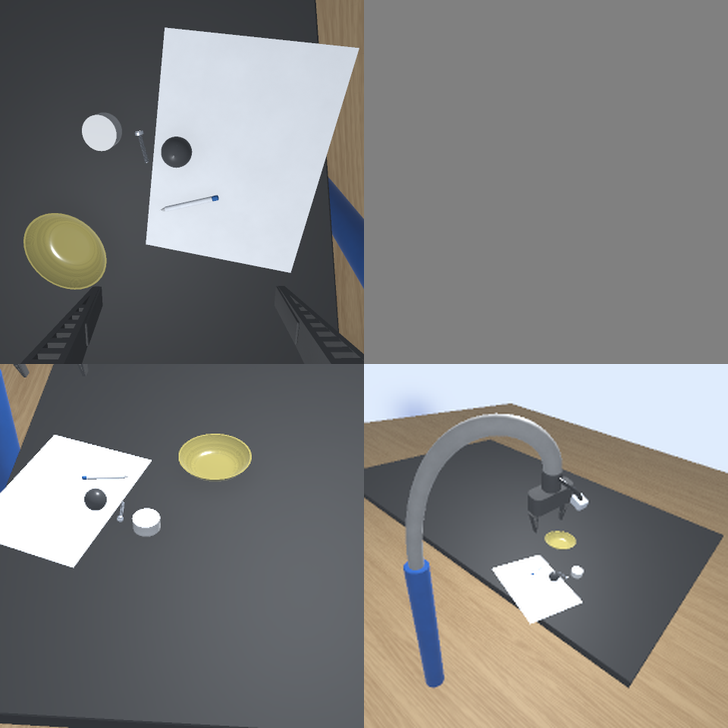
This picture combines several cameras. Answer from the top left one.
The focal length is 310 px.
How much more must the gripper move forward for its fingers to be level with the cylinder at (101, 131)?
around 24.6 centimeters

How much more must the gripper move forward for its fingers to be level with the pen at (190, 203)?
around 25.2 centimeters

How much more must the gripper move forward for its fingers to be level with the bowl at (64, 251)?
around 30.8 centimeters

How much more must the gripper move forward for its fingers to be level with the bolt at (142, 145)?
around 25.3 centimeters

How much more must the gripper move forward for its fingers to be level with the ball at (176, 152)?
around 21.3 centimeters

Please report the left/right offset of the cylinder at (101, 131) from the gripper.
10.1 centimeters left

